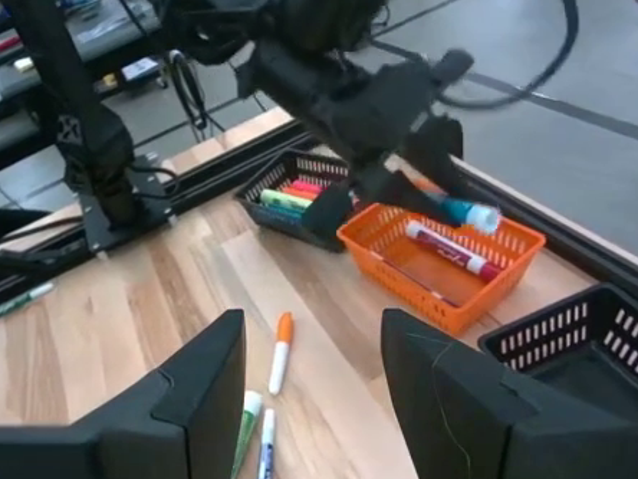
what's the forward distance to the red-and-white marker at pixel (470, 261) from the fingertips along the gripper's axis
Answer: 312 mm.
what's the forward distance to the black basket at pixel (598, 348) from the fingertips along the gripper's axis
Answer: 211 mm.
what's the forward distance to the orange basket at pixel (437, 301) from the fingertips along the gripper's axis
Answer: 245 mm.
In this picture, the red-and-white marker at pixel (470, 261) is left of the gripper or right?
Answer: Right.
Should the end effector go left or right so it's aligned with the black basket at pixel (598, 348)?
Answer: Right.
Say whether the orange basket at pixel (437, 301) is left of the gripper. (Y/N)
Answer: N.
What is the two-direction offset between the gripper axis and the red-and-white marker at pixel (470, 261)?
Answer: Right 181 mm / down 115 mm.
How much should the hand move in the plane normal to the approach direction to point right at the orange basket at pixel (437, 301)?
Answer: Right 127 mm / down 123 mm.
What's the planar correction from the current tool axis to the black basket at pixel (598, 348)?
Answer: Right 245 mm / down 147 mm.
